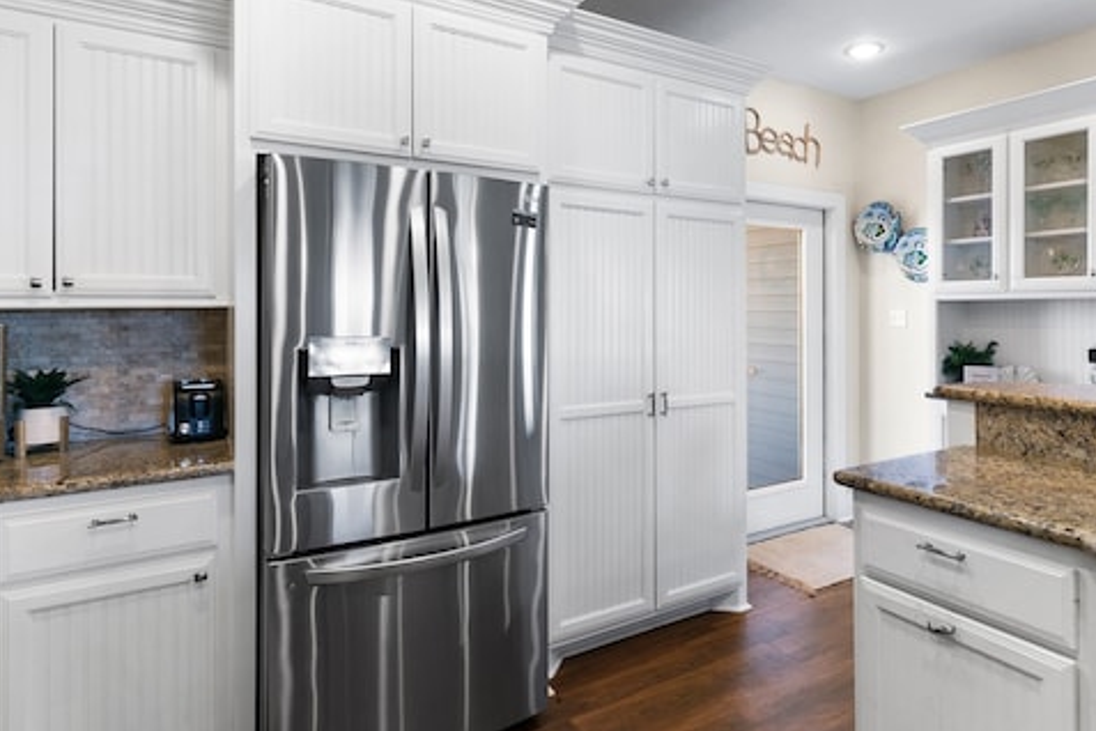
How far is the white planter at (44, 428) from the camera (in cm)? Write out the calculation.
Edge pixels: (18, 428), (66, 428)
True size: about 14.0 cm
Size in pixels = 66 - 18 = 48 px
Focal length: about 710 px
Depth = focal length * true size / size in pixels = 710 * 14.0 / 48 = 207.1 cm
